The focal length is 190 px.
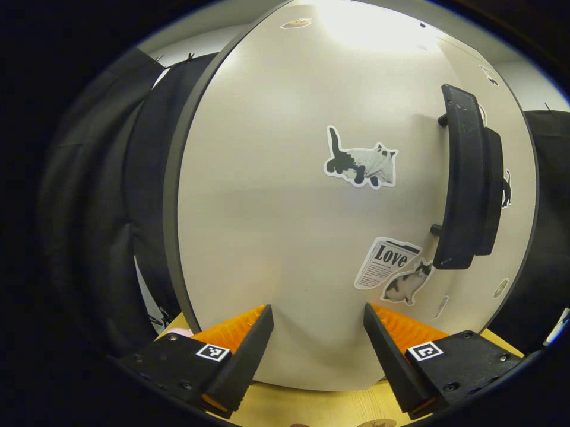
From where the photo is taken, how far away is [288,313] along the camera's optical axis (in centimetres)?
15.1

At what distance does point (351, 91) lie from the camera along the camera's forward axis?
0.12 m

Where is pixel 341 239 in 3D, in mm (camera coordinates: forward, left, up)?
(135, -41, -22)

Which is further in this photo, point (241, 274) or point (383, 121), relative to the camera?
point (241, 274)

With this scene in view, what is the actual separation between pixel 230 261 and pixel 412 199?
6.31 inches

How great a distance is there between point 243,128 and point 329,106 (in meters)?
0.07

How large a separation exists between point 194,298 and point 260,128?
0.19 meters

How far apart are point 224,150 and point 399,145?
0.456 feet

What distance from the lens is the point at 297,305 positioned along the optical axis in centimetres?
14.9

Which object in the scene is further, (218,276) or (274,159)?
(218,276)

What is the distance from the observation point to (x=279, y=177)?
137 millimetres

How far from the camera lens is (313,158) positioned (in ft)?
0.43

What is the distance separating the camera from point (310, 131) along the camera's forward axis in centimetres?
12.9

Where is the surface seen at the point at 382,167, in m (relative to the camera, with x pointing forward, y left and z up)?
(0.123, -0.070, 0.040)

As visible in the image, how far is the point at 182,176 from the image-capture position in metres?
0.15

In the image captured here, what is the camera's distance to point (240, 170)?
14.1cm

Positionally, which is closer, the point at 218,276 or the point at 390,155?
the point at 390,155

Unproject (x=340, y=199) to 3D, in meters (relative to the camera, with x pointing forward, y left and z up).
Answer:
(0.132, -0.040, 0.012)

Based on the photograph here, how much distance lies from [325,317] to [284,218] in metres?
0.11

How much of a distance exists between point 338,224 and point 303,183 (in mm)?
43

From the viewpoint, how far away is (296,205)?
0.451 feet
